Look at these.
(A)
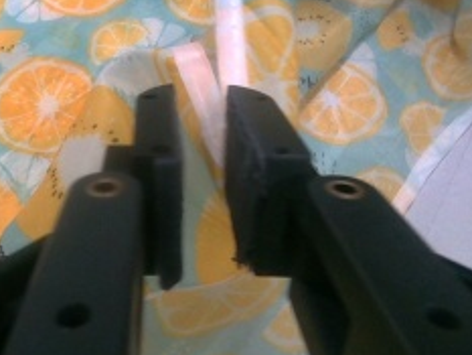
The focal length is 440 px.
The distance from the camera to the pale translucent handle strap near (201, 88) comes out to 136 mm.
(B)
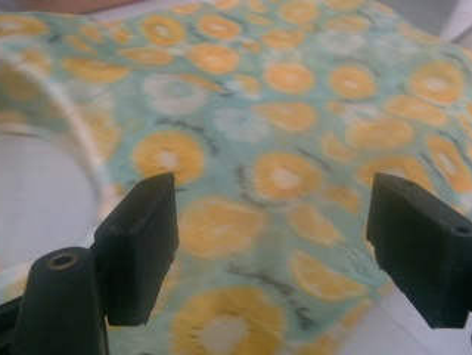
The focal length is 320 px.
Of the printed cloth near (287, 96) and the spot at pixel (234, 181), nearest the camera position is the spot at pixel (234, 181).
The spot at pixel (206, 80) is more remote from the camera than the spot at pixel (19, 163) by 67 mm.
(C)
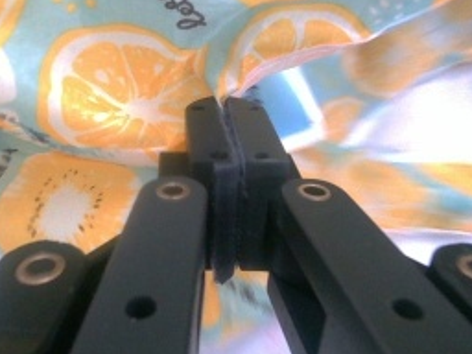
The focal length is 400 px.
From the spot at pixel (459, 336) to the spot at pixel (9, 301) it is 60 mm.
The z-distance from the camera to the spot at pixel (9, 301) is 53 mm.
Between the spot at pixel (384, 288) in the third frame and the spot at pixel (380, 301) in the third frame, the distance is 3 mm.
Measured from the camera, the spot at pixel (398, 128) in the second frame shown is 239 mm away.
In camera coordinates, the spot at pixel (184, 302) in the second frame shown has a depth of 158 mm.
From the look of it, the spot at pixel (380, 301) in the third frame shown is 59 mm from the camera.
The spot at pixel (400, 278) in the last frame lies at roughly 63 mm from the camera.
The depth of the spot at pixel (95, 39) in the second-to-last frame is 296 mm.
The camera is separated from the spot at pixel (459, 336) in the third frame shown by 54 mm.
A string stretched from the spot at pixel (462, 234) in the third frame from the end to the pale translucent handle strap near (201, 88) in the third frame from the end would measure 135 mm.
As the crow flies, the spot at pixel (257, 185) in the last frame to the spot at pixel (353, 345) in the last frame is 42 mm.
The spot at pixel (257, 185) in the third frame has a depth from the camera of 92 mm.
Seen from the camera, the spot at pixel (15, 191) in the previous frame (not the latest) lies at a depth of 202 mm.
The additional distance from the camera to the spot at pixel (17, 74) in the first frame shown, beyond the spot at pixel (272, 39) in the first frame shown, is 37 mm.
